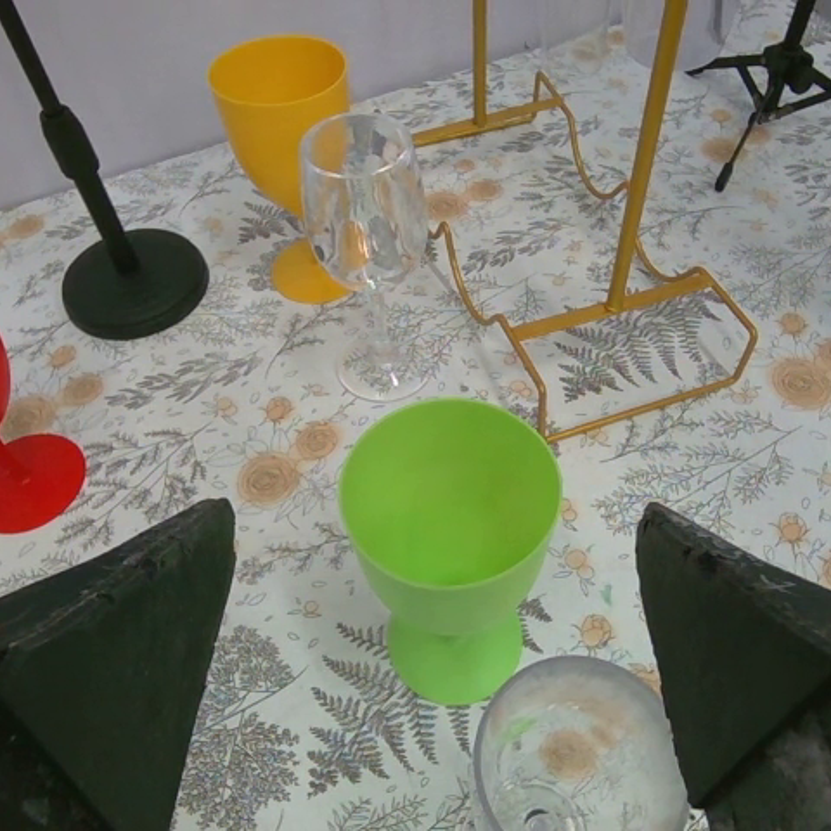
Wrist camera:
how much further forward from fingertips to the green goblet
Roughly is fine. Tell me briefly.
It's 11 centimetres.
